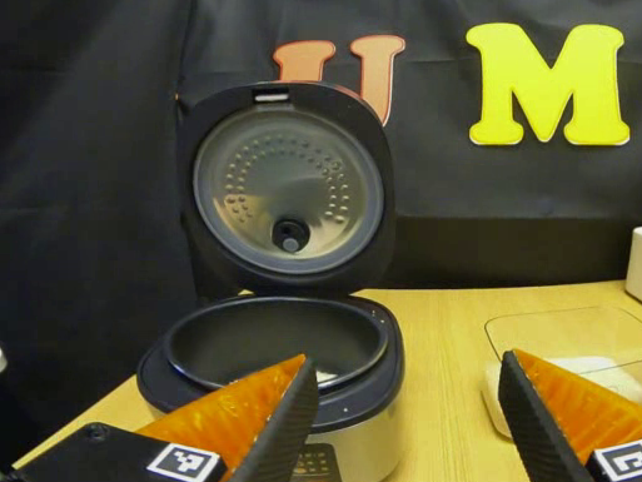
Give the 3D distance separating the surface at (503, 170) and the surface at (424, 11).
0.424 m
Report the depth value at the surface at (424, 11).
0.684 m
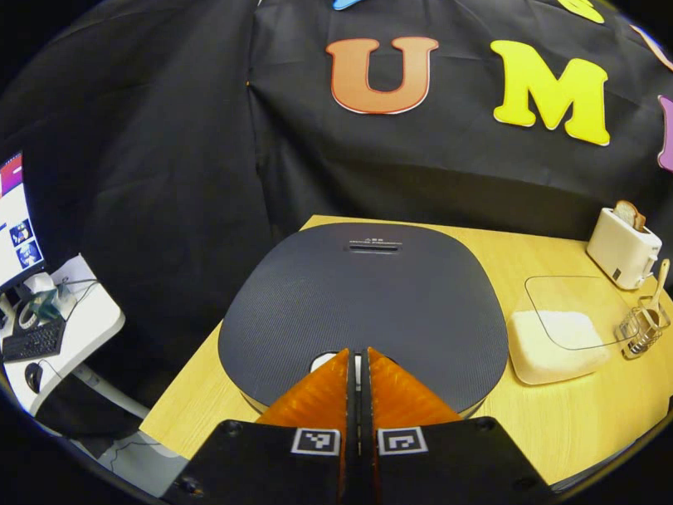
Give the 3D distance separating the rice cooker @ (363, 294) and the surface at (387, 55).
0.689 m
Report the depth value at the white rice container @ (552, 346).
0.219 m
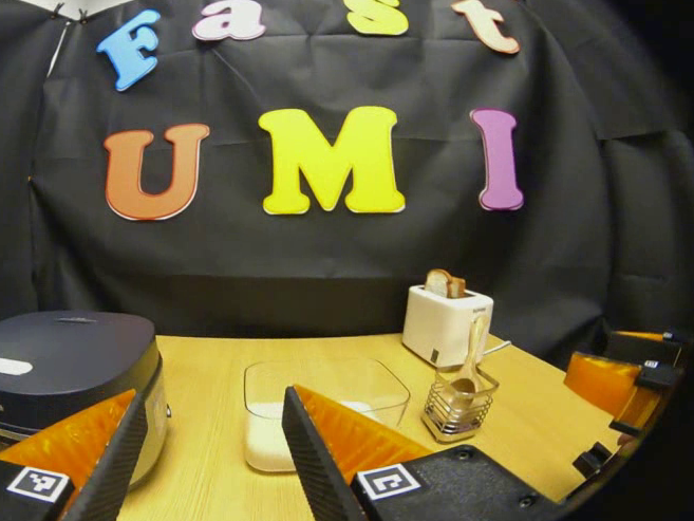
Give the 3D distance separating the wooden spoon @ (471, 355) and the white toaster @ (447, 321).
0.168 m
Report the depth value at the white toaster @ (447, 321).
0.607 m
